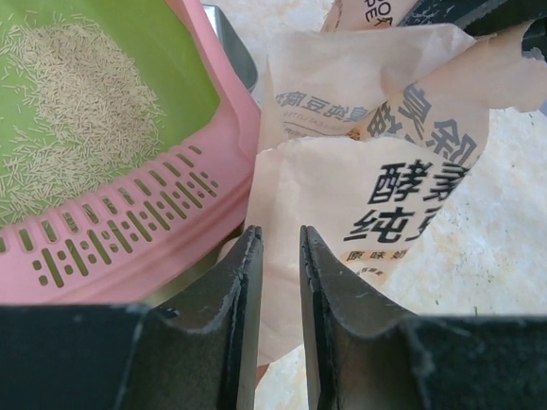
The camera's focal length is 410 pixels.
1. What is the separation between the fingertips and the litter box at <108, 245>?
The litter box at <108, 245> lies roughly 134 mm from the fingertips.
